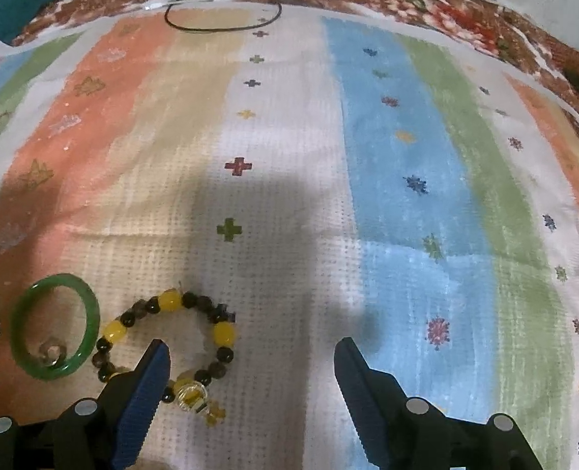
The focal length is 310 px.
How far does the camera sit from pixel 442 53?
40.1 cm

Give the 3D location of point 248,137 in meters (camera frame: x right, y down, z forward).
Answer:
(-0.032, -0.080, 0.246)

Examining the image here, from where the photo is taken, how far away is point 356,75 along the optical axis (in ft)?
1.028

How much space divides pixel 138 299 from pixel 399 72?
0.371 m

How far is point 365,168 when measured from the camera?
0.240m

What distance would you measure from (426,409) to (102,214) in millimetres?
229

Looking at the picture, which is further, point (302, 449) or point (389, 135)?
point (389, 135)

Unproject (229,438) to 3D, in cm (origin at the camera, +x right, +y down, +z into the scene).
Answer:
(-3.0, 10.9, 14.1)

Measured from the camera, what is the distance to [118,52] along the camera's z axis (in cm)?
31.1

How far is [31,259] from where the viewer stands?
0.175 m

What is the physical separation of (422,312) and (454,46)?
50.7 centimetres

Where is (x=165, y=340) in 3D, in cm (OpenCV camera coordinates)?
(-7.2, 6.1, 16.4)

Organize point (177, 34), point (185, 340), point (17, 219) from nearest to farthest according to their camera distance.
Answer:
point (185, 340)
point (17, 219)
point (177, 34)

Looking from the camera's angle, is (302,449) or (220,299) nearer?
(302,449)

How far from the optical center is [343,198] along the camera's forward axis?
222 mm

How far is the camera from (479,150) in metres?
0.282

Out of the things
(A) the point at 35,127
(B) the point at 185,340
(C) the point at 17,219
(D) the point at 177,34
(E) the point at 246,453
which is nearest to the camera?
(E) the point at 246,453

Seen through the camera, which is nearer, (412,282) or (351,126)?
(412,282)

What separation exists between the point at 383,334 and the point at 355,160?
136mm

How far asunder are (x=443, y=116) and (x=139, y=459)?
0.401m

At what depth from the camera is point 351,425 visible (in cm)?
15.0

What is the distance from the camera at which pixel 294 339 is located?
0.559 ft

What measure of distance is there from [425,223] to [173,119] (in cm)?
22.6
